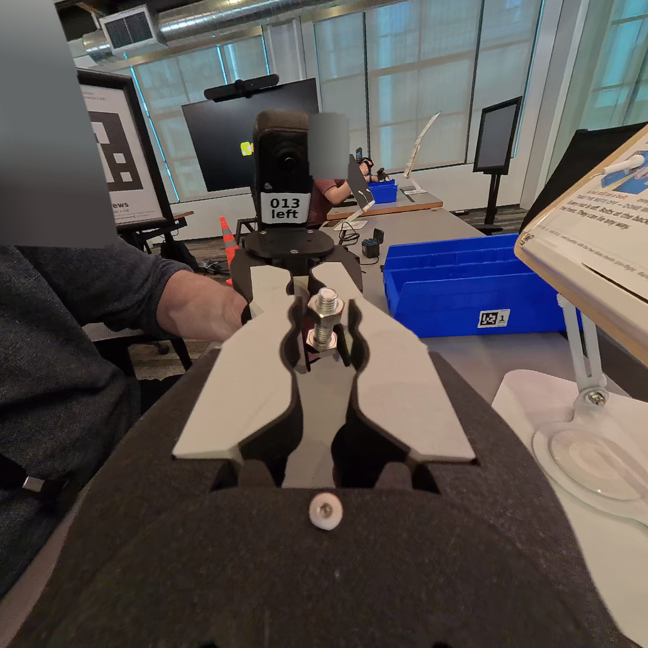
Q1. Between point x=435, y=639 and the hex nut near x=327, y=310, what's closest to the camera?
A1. Point x=435, y=639

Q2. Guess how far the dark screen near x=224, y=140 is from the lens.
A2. 340.6 cm

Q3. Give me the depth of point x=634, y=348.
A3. 14.1 cm

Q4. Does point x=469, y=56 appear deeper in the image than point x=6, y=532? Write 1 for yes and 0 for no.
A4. 1

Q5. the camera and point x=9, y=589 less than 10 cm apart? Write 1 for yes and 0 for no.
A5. 0

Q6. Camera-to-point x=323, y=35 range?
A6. 377.3 cm

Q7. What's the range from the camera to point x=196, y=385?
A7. 7.8 cm

